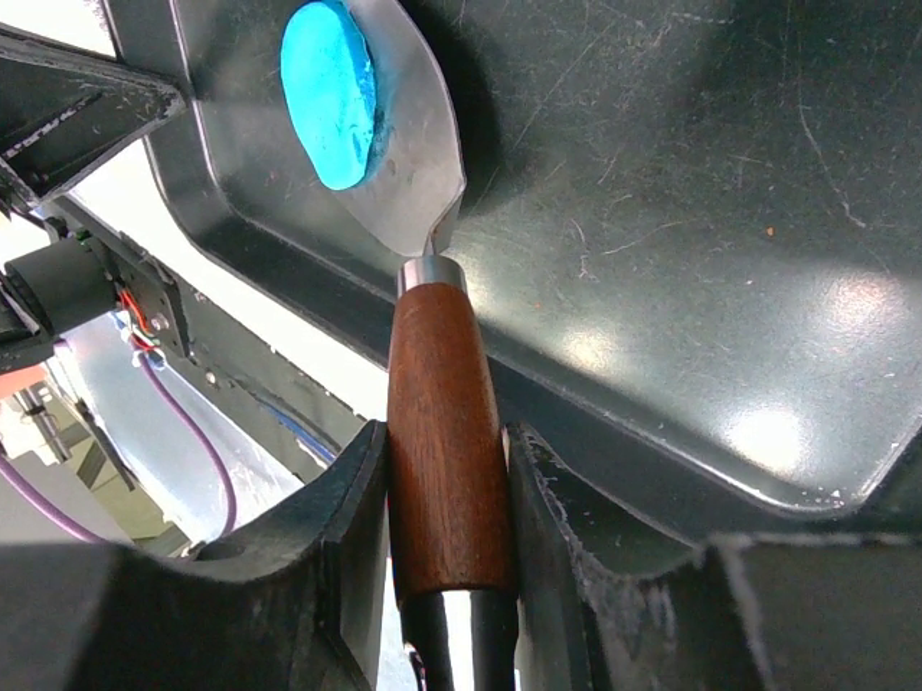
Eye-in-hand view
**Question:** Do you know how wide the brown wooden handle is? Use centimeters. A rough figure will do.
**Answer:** around 2 centimetres

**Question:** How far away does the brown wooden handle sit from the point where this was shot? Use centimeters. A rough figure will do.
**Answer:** around 11 centimetres

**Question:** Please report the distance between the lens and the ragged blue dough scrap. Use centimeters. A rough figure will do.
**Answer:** around 21 centimetres

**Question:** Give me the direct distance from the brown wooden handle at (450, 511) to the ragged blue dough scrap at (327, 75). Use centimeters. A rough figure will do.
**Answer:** around 16 centimetres

